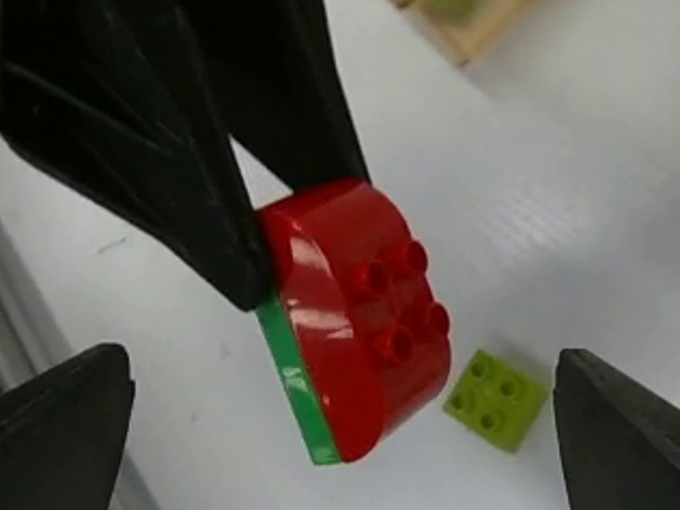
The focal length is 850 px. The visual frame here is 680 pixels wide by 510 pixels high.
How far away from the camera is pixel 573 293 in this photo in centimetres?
36.6

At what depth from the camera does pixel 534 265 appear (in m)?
0.380

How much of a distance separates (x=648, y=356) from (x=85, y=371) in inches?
10.53

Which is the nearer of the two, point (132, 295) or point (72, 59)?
point (72, 59)

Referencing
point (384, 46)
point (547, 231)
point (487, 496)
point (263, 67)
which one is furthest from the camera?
point (384, 46)

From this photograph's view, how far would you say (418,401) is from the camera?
7.95 inches

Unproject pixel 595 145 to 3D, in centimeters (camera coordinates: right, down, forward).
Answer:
(11.7, -5.0, 38.3)

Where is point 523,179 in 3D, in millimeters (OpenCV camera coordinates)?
(87, -36, 397)

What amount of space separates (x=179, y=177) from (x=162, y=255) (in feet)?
1.083

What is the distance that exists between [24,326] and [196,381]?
16.5cm

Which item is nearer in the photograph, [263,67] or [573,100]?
[263,67]

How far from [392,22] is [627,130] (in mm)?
158

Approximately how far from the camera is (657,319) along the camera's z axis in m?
0.343

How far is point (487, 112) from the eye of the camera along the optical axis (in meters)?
0.421

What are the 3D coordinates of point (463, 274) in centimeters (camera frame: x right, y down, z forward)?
(5.9, 0.9, 39.9)

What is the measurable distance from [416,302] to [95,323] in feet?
1.226

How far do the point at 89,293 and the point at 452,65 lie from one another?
0.271 metres

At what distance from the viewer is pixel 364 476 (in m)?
0.393

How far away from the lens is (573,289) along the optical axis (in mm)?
367

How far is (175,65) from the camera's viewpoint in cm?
18.0

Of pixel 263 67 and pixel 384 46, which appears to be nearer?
pixel 263 67

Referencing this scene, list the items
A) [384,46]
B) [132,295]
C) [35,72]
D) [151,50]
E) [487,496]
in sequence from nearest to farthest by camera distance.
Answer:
[151,50] < [35,72] < [487,496] < [384,46] < [132,295]

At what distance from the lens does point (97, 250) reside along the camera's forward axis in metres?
0.552
